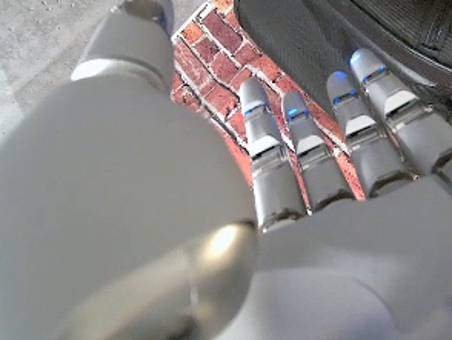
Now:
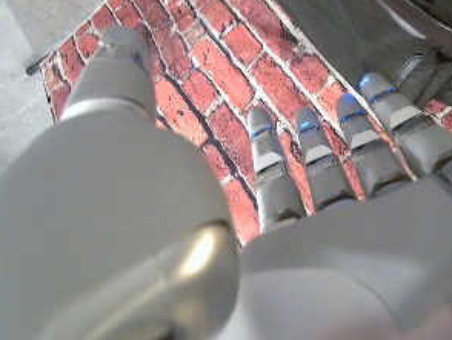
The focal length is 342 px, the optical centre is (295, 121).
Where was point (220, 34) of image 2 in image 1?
[225, 117]
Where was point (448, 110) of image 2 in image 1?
out of view
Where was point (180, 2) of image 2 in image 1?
[185, 92]
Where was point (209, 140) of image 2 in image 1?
hidden
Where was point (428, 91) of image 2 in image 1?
hidden
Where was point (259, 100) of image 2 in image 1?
hidden
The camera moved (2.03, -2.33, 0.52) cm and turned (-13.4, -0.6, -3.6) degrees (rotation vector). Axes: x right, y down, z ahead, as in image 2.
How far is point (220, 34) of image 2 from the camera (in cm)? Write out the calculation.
Same point in image 1: (225, 117)
Lens distortion: small, but non-square pixels can throw off triangulation
Depth by eye: about 78.0 cm
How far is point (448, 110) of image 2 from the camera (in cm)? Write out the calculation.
Same point in image 1: out of view, so can't triangulate
Depth by eye: about 61.6 cm
